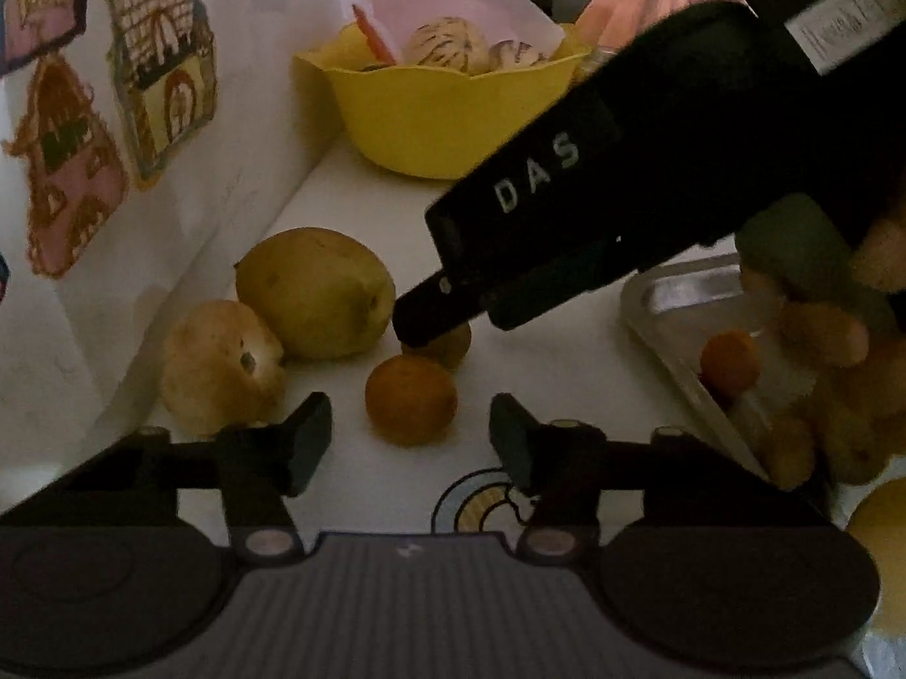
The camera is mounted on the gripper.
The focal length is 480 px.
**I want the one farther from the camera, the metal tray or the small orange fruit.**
The metal tray

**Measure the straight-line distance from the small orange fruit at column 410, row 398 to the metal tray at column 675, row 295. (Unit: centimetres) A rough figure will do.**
Approximately 16 centimeters

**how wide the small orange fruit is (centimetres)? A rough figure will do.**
Approximately 3 centimeters

